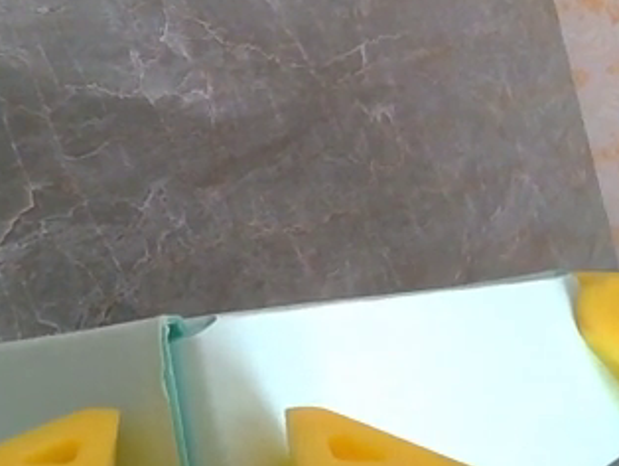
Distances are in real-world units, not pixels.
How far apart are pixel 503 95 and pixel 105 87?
0.352 m

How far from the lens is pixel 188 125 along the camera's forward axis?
254 millimetres

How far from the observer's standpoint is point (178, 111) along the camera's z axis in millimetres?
252

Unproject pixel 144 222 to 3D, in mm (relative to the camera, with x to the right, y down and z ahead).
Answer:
(-50, -3, 230)

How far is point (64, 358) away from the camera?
10.2 cm

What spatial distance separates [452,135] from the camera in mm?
439

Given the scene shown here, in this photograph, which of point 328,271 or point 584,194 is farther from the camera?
point 584,194

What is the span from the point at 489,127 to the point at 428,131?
0.089m

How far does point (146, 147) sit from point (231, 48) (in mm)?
67

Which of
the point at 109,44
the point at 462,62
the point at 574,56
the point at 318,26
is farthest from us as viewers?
the point at 574,56

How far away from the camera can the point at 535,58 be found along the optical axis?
1.961ft

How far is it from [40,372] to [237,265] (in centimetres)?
15.8

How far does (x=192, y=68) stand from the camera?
10.32 inches

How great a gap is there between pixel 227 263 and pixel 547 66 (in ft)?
1.437

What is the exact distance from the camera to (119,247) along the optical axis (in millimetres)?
219

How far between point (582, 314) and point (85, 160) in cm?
13.5

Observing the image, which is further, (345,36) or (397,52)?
(397,52)

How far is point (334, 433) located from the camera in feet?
0.286

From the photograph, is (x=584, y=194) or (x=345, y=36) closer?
(x=345, y=36)

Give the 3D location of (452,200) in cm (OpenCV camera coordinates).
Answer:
(7.3, -1.8, 42.0)

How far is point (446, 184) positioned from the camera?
41.7 centimetres

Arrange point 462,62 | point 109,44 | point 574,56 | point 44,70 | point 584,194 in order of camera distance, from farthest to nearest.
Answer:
1. point 574,56
2. point 584,194
3. point 462,62
4. point 109,44
5. point 44,70

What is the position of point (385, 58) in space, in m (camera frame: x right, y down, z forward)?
(0.037, -0.087, 0.387)
